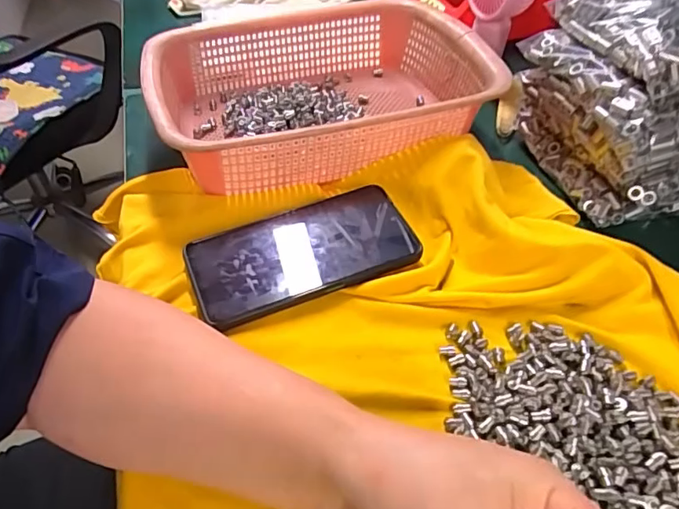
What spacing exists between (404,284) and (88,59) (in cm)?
125.6

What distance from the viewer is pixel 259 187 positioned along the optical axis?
410 mm

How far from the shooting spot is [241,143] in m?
0.361

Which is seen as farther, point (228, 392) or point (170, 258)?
point (170, 258)

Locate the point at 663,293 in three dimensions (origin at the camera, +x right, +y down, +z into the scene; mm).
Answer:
(212, 26, 362)

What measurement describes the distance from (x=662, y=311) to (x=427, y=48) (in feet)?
1.076

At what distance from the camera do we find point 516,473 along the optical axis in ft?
0.628

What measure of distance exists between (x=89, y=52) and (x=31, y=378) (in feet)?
4.225

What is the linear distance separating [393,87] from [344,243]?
25.0cm

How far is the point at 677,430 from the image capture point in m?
0.303

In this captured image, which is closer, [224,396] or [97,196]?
[224,396]

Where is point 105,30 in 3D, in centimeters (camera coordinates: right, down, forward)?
(-49.9, -47.6, 103.4)

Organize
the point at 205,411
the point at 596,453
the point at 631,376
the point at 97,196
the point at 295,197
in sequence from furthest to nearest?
the point at 97,196 > the point at 295,197 > the point at 631,376 > the point at 596,453 > the point at 205,411

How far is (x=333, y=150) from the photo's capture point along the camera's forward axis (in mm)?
404

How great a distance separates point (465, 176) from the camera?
394 mm

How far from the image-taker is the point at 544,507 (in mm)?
184

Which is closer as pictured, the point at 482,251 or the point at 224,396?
the point at 224,396

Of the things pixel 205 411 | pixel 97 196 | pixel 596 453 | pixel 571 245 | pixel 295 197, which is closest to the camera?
pixel 205 411

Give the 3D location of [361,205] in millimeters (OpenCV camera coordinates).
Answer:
(15, -38, 399)

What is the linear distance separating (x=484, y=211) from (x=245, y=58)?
30.5 centimetres

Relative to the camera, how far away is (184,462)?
0.231 metres

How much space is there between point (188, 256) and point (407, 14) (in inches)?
14.07

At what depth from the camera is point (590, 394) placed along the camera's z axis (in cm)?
30.7
